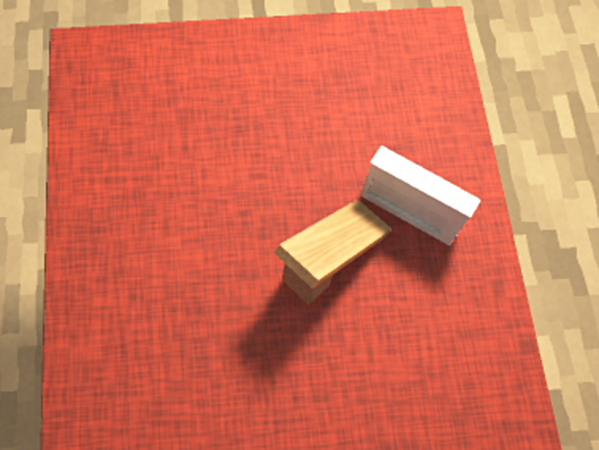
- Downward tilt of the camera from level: 65°
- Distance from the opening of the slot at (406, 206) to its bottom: 0.6 cm
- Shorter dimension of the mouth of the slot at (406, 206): 4.1 cm
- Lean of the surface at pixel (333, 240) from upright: 56°
